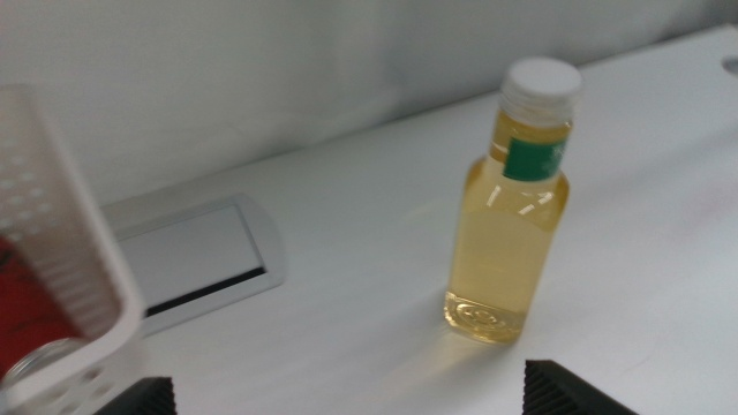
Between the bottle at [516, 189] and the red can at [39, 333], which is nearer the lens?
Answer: The bottle
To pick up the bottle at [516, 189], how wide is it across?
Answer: ~5.4 cm
